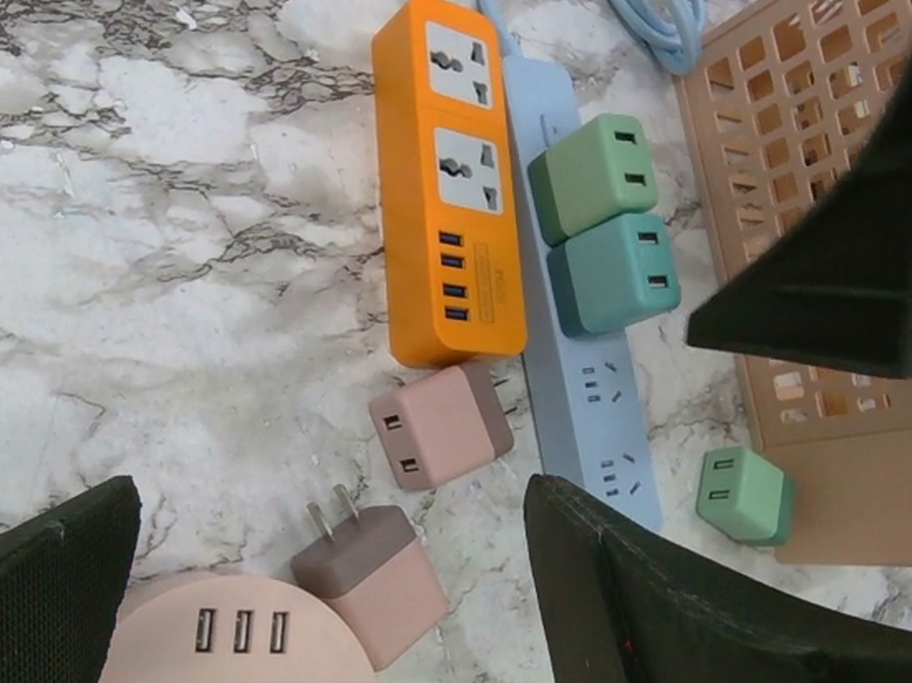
Suppose a coordinate system puts the orange power strip at (x=450, y=203) at a higher x than the teal cube plug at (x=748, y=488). Toward which image side, left or right, does x increase?
Left.
Is the teal cube plug's pixel column index in the image lower than the blue power strip at (x=591, y=426)'s?
No.
After the wrist spins the camera half a turn around its viewing axis, where would the orange power strip at (x=450, y=203) be relative to the teal plug adapter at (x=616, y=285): right or left?
Right.
Should a rope on the teal plug adapter be pulled leftwards to centre it in the frame?
Yes.
